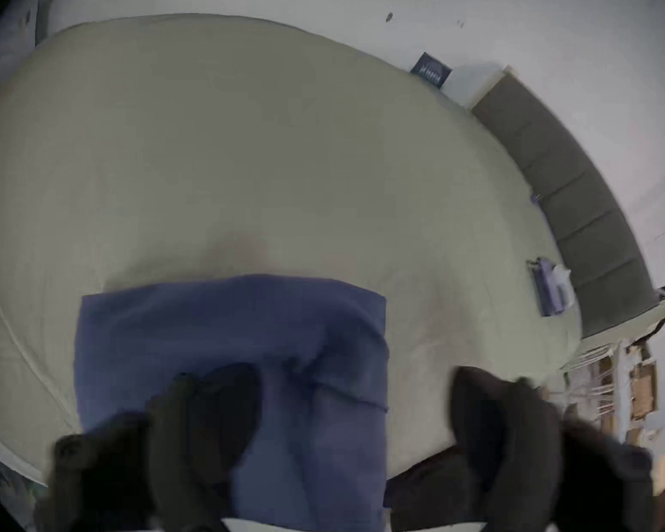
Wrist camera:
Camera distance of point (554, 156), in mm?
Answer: Around 540 mm.
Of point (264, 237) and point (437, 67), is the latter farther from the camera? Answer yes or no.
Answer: Yes.
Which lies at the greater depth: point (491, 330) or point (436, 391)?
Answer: That's point (491, 330).
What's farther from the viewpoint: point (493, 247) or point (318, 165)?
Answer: The farther one is point (493, 247).
